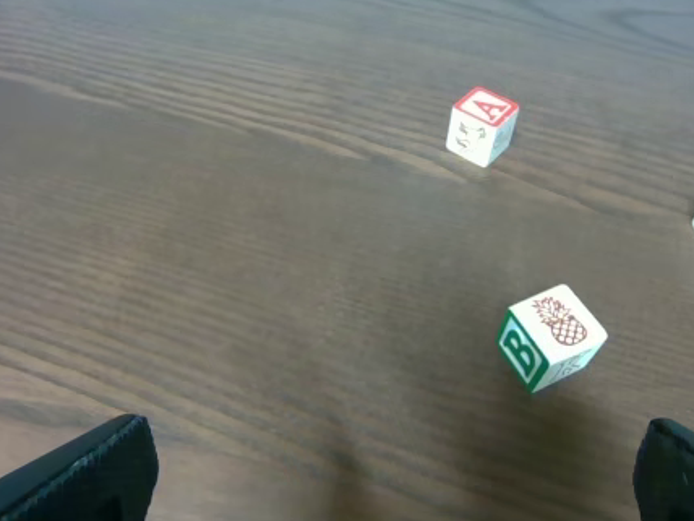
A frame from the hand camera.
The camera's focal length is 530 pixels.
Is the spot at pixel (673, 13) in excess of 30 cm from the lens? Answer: yes
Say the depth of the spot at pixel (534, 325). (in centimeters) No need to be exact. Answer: 21 cm
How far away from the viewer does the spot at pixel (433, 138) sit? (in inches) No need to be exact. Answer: 13 in
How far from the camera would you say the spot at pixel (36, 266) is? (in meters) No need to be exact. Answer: 0.27 m
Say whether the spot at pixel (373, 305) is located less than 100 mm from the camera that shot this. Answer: no
